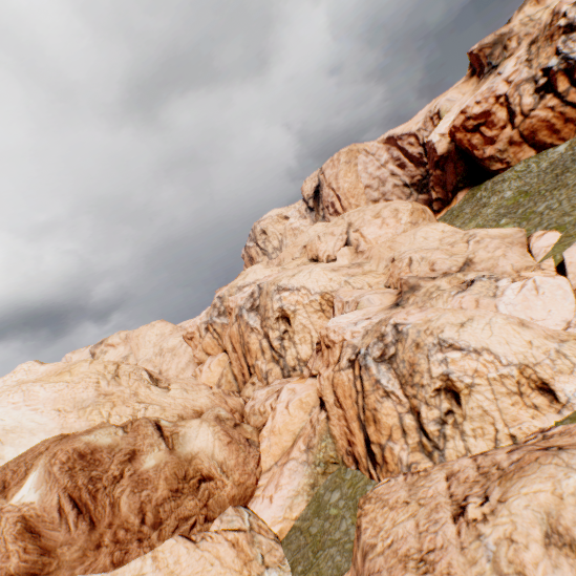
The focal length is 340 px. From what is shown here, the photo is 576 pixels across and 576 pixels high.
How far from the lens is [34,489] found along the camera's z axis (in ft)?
58.4

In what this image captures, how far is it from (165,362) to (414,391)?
58512mm

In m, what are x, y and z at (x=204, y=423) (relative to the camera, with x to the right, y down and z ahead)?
(-6.54, 10.61, 26.42)

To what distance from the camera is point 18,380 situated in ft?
105

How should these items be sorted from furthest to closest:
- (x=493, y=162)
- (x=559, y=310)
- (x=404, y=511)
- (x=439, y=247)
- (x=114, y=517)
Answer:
(x=493, y=162)
(x=439, y=247)
(x=559, y=310)
(x=114, y=517)
(x=404, y=511)

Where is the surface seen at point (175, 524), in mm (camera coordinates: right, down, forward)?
(-6856, 14479, 20703)

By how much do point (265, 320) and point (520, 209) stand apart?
32.5 meters

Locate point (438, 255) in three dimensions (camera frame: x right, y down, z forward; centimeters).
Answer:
(1537, -332, 3401)

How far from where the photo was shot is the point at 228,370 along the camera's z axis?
52694 mm

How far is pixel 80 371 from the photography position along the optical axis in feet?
98.4

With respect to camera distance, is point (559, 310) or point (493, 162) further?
point (493, 162)

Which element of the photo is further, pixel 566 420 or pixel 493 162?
pixel 493 162

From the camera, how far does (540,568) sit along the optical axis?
11.7 feet

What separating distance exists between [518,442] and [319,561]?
59.2 feet

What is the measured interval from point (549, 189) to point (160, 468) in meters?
44.8

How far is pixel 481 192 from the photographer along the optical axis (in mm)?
49710

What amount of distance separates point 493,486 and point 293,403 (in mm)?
26533

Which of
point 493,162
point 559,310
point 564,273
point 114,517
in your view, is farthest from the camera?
point 493,162

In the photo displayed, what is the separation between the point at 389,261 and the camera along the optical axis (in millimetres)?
41898

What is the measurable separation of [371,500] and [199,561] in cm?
1842

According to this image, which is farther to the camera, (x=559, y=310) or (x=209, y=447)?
(x=209, y=447)

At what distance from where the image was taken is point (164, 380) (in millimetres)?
34036

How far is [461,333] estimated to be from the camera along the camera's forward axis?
62.5ft
